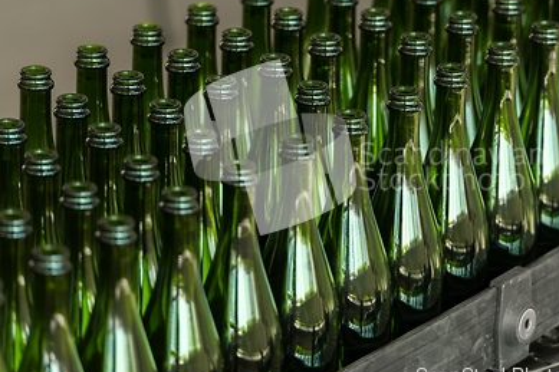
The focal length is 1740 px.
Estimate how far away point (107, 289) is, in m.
1.612
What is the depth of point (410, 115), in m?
1.836
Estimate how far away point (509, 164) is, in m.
2.027
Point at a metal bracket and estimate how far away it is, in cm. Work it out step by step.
Pixel: (513, 316)
Opposite edges: (509, 366), (516, 267)
Apparent span = √((516 - 509)² + (366 - 267)²) = 99 px
Physical span ≈ 10.9 cm
Depth = focal length × physical span / apparent span = 1740 × 10.9 / 99 = 191.6 cm
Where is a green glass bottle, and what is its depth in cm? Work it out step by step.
Pixel: (358, 250)
Opposite edges: (349, 109), (364, 354)
Apparent span = √((364 - 349)² + (354 - 109)²) = 245 px
Physical span ≈ 26.1 cm
Depth = focal length × physical span / apparent span = 1740 × 26.1 / 245 = 185.4 cm
